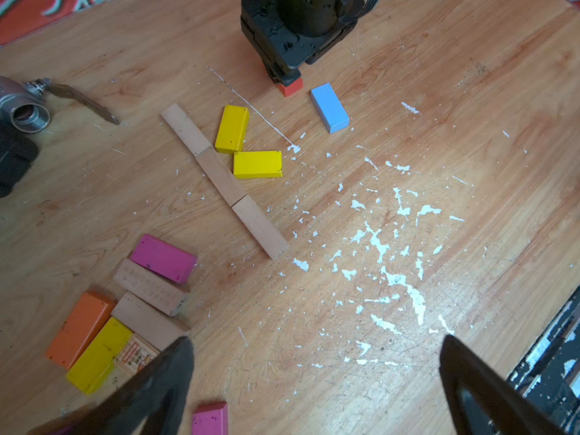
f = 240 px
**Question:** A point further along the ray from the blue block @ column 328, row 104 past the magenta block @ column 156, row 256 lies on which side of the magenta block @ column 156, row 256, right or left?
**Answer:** left

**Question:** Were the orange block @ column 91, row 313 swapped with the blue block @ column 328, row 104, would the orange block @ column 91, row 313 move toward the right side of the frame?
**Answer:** yes

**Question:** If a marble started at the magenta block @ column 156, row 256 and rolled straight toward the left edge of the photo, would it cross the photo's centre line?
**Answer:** no

